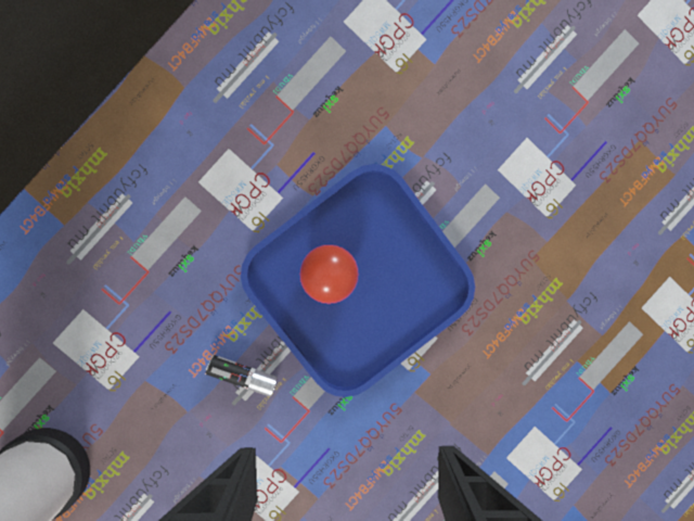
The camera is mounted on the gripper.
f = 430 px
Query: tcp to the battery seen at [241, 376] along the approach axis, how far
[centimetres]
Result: 32.3
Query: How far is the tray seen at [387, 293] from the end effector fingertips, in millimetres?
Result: 360
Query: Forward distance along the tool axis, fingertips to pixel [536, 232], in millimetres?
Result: 374
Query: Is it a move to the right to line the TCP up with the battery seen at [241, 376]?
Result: No.
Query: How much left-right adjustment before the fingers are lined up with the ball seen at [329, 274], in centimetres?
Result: left by 1.4
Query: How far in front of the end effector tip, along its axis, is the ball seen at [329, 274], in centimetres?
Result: 29.7
